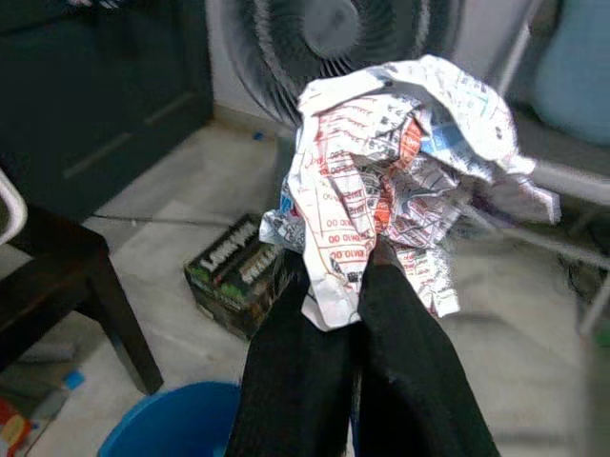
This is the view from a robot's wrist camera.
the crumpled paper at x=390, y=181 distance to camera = 93 millimetres.
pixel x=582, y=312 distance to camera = 978 millimetres.
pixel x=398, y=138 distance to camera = 83 millimetres.
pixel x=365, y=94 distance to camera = 84 millimetres.
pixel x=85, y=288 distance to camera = 510 millimetres.
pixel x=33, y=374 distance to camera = 798 millimetres.
